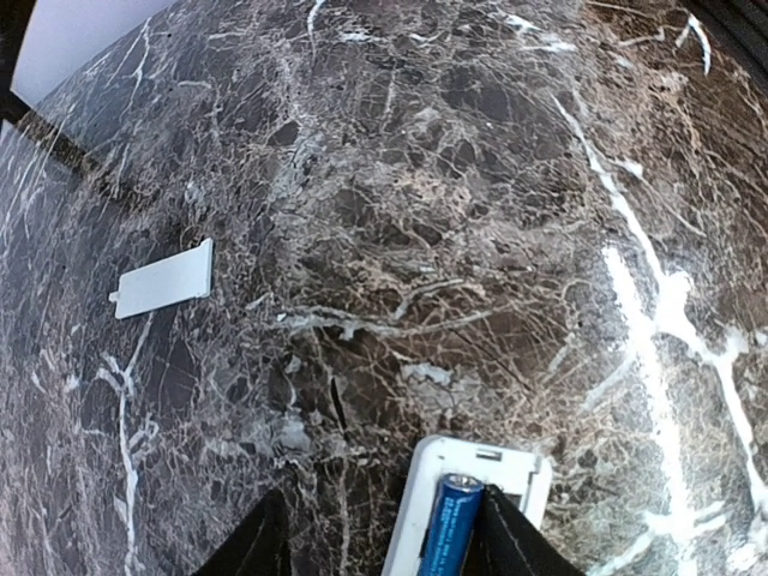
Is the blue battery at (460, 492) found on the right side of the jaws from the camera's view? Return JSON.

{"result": true}

